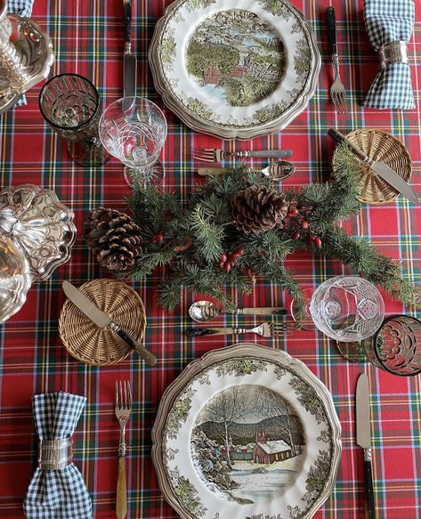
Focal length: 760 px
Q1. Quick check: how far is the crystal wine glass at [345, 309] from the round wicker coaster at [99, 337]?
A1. 0.379 meters

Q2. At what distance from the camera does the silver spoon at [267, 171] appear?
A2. 1.210 meters

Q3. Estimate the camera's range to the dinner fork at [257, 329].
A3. 1.189 meters

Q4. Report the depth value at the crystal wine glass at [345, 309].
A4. 1.157 meters

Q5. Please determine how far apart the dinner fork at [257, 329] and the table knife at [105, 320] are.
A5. 0.236 meters

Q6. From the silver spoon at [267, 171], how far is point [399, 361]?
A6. 0.358 meters

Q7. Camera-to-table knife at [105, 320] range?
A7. 1.148 meters

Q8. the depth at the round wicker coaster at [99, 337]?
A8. 1.168 meters

